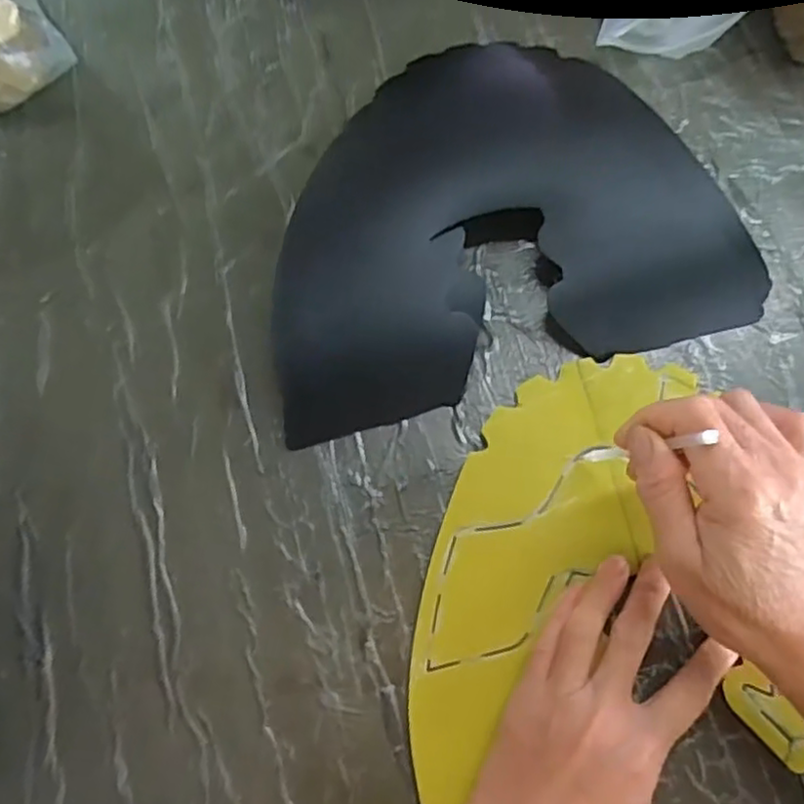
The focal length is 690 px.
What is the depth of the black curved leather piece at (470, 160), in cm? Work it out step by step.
Edge pixels: (278, 384), (761, 253)
Physical size ≈ 29.5 cm
Size in pixels = √((761 - 278)² + (384 - 253)²) = 500 px
Distance from the camera = focal length × physical size / size in pixels = 690 × 29.5 / 500 = 40.7 cm
